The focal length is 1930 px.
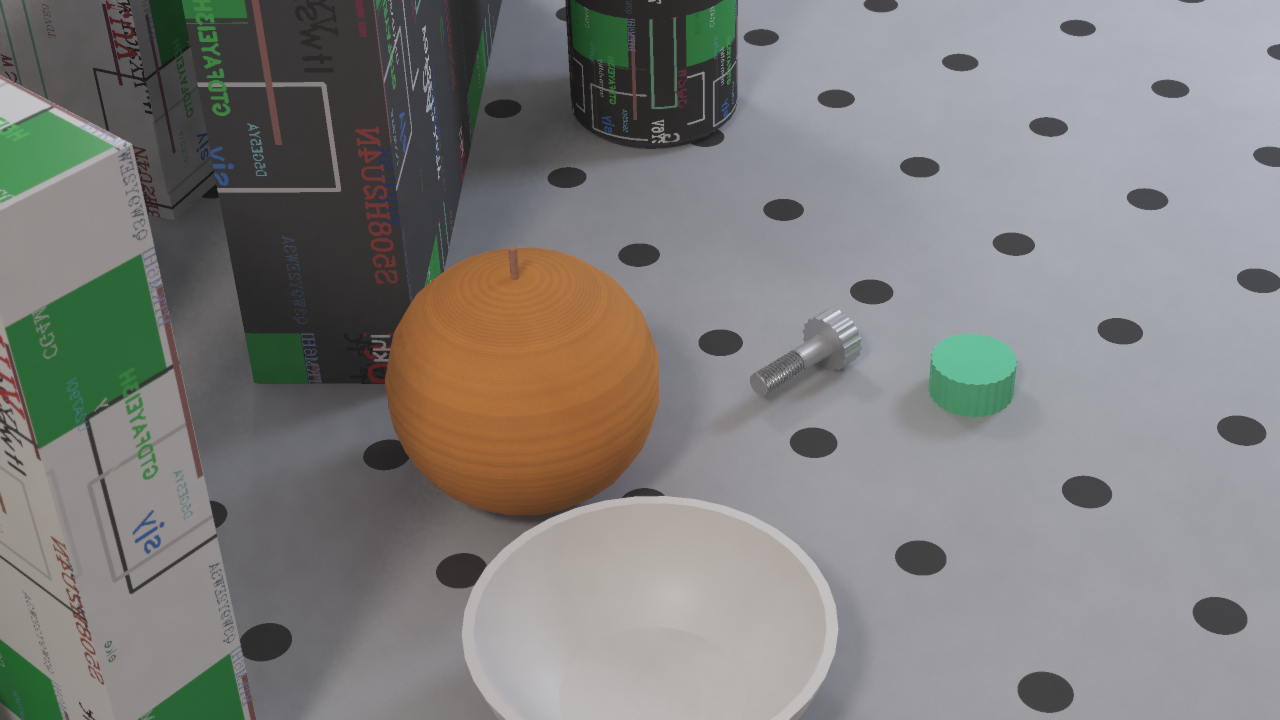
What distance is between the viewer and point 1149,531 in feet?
1.87

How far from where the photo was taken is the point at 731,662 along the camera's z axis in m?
0.53

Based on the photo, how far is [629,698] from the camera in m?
0.52

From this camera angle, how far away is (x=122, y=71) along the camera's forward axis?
2.240 feet

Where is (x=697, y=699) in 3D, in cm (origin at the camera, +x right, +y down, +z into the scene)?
(1.5, 9.1, 51.6)

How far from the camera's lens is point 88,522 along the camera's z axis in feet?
1.38

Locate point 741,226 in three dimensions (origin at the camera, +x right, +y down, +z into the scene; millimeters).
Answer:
(37, -49, 704)

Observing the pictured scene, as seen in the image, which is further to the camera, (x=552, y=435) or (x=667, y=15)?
(x=667, y=15)

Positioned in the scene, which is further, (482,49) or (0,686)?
(482,49)

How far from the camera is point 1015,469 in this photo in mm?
593

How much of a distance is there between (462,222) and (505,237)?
20 mm

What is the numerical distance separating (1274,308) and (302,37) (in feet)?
1.10

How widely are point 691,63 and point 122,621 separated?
36.0cm

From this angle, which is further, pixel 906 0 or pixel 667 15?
pixel 906 0

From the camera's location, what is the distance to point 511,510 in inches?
22.02

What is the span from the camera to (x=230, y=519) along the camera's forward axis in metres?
0.58

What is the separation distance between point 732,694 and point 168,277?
284mm
